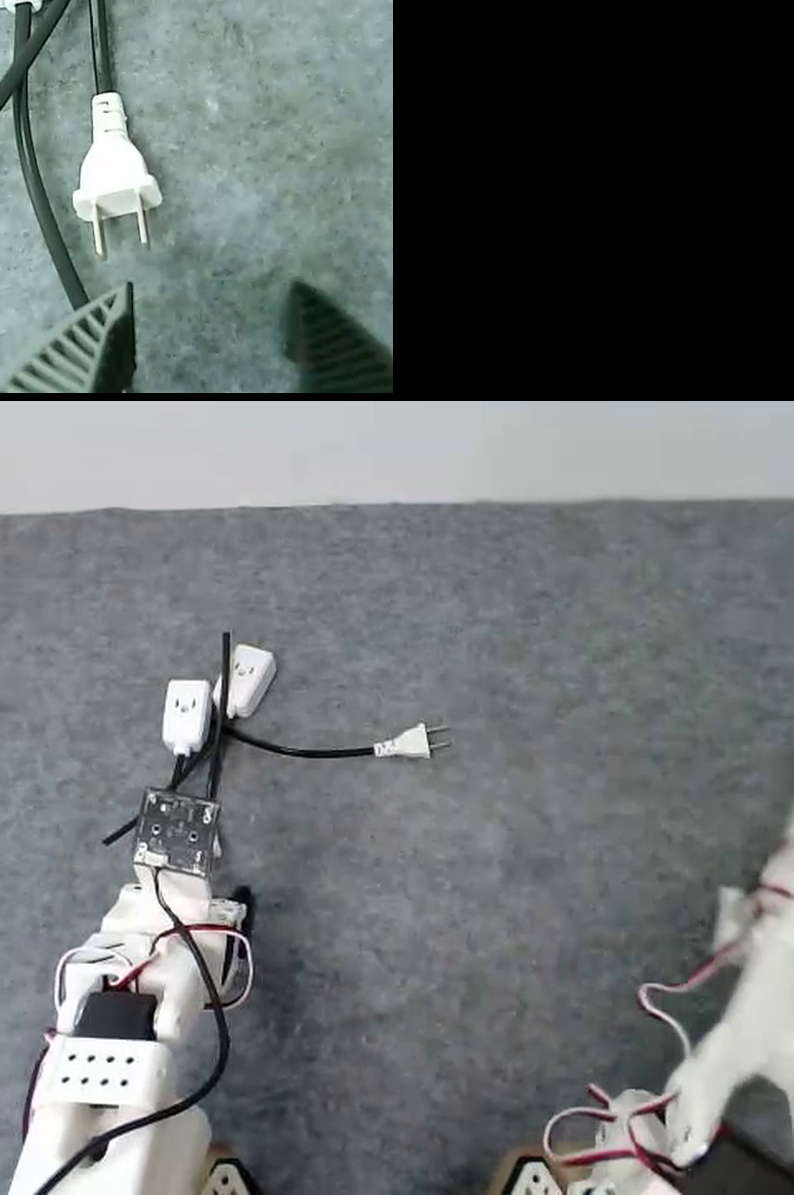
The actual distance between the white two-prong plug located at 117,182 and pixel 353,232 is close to 6.3 centimetres.
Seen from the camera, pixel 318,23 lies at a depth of 16.3 centimetres.
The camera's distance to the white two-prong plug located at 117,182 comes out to 14.5 centimetres.
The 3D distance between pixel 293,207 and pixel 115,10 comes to 7.7 centimetres.
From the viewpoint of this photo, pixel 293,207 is 15.2 centimetres away.
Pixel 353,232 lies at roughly 15.0 centimetres from the camera.
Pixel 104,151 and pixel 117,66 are 3.0 centimetres apart.
